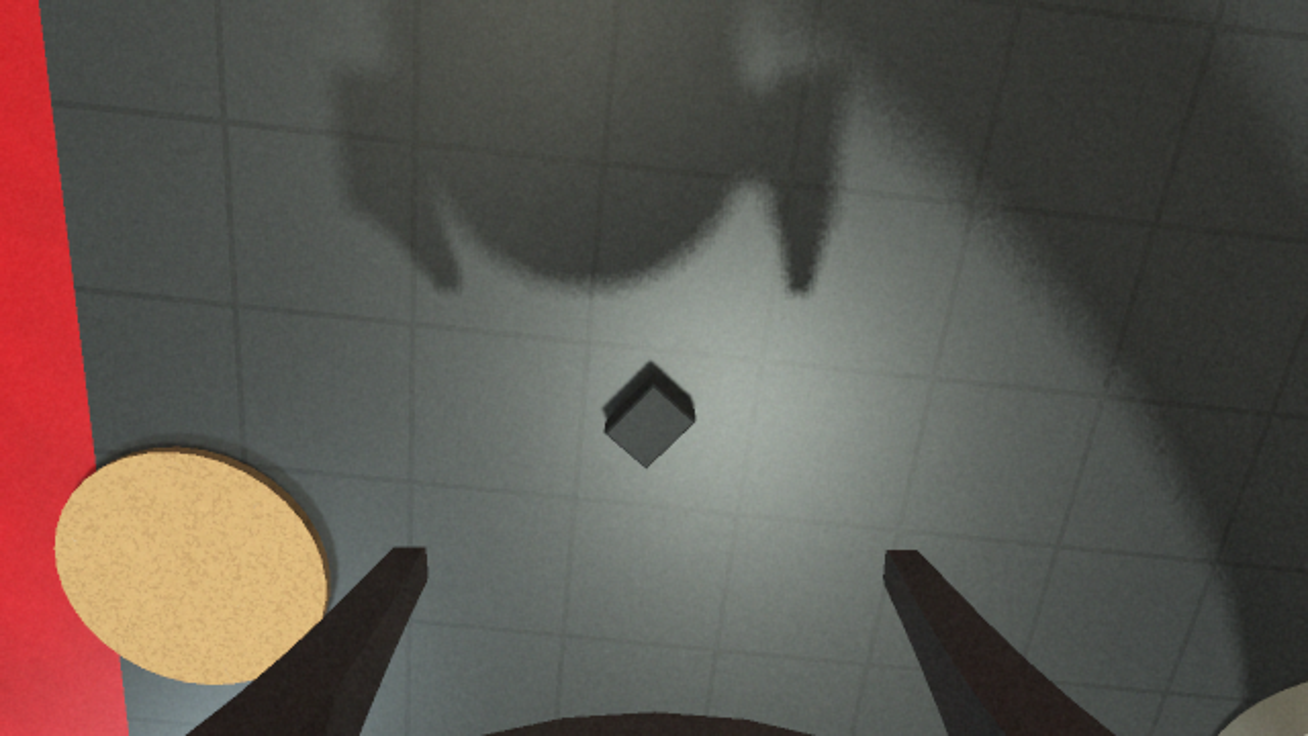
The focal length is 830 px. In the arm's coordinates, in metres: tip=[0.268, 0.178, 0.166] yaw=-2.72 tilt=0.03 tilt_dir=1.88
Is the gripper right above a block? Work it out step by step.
Block: pixel (650, 422)
Where the gripper would land: (657, 411)
Gap right in the image ≈ -0.002 m
Gap up in the image ≈ -0.004 m
Image right, in the arm's axes = (cos(yaw), sin(yaw)) = (cos(-2.72), sin(-2.72)) = (-0.912, -0.409)
Image up, in the arm's axes = (-sin(yaw), cos(yaw)) = (0.409, -0.912)
Move = gap right × image right + gap up × image up = -0.002 × (-0.912, -0.409) + (-0.004) × (0.409, -0.912) = (0.000, 0.004) m
New position = tip + move = (0.268, 0.178) + (0.000, 0.004) = (0.268, 0.182) m
Distance to move = √(0.000² + 0.004²) = 0.004 m
Lined up (within 0.02 m)? 0.004 < 0.02, so yes
